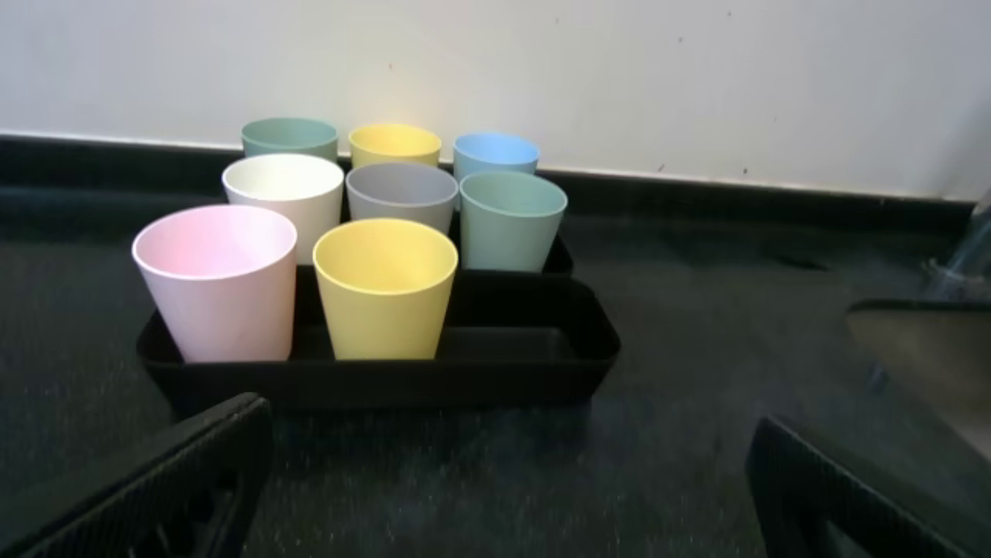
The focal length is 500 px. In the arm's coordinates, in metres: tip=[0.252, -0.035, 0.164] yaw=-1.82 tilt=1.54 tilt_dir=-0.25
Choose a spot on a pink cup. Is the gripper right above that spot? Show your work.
Pink cup: at (219, 279)
Where the gripper would land: below the picture
Gap right in the picture ≈ -0.124 m
Gap up in the picture ≈ 0.122 m
Picture right, in the arm's axes = (cos(yaw), sin(yaw)) = (cos(-1.82), sin(-1.82)) = (-0.247, -0.969)
Picture up, in the arm's axes = (-sin(yaw), cos(yaw)) = (0.969, -0.247)
Move = gap right × picture right + gap up × picture up = -0.124 × (-0.247, -0.969) + 0.122 × (0.969, -0.247) = (0.149, 0.090) m
Goal = tip + move = (0.252, -0.035) + (0.149, 0.090) = (0.401, 0.055) m
Distance to move = √(0.149² + 0.090²) = 0.174 m
Lined up (within 0.02 m)? 0.174 ≥ 0.02, so no
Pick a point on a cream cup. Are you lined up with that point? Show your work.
Cream cup: at (282, 186)
Where the gripper would land: below the picture
Gap right in the picture ≈ -0.156 m
Gap up in the picture ≈ 0.266 m
Picture right, in the arm's axes = (cos(yaw), sin(yaw)) = (cos(-1.82), sin(-1.82)) = (-0.247, -0.969)
Picture up, in the arm's axes = (-sin(yaw), cos(yaw)) = (0.969, -0.247)
Move = gap right × picture right + gap up × picture up = -0.156 × (-0.247, -0.969) + 0.266 × (0.969, -0.247) = (0.296, 0.085) m
Goal = tip + move = (0.252, -0.035) + (0.296, 0.085) = (0.548, 0.050) m
Distance to move = √(0.296² + 0.085²) = 0.308 m
Lined up (within 0.02 m)? 0.308 ≥ 0.02, so no
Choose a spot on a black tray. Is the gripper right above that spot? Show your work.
Black tray: at (466, 372)
Where the gripper would land: below the picture
Gap right in the picture ≈ -0.007 m
Gap up in the picture ≈ 0.147 m
Picture right, in the arm's axes = (cos(yaw), sin(yaw)) = (cos(-1.82), sin(-1.82)) = (-0.247, -0.969)
Picture up, in the arm's axes = (-sin(yaw), cos(yaw)) = (0.969, -0.247)
Move = gap right × picture right + gap up × picture up = -0.007 × (-0.247, -0.969) + 0.147 × (0.969, -0.247) = (0.144, -0.030) m
Goal = tip + move = (0.252, -0.035) + (0.144, -0.030) = (0.396, -0.065) m
Distance to move = √(0.144² + (-0.030)²) = 0.147 m
Lined up (within 0.02 m)? 0.147 ≥ 0.02, so no
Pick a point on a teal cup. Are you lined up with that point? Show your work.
Teal cup: at (511, 219)
Where the gripper would land: below the picture
Gap right in the picture ≈ 0.007 m
Gap up in the picture ≈ 0.241 m
Picture right, in the arm's axes = (cos(yaw), sin(yaw)) = (cos(-1.82), sin(-1.82)) = (-0.247, -0.969)
Picture up, in the arm's axes = (-sin(yaw), cos(yaw)) = (0.969, -0.247)
Move = gap right × picture right + gap up × picture up = 0.007 × (-0.247, -0.969) + 0.241 × (0.969, -0.247) = (0.232, -0.066) m
Goal = tip + move = (0.252, -0.035) + (0.232, -0.066) = (0.484, -0.101) m
Distance to move = √(0.232² + (-0.066)²) = 0.241 m
Lined up (within 0.02 m)? 0.241 ≥ 0.02, so no
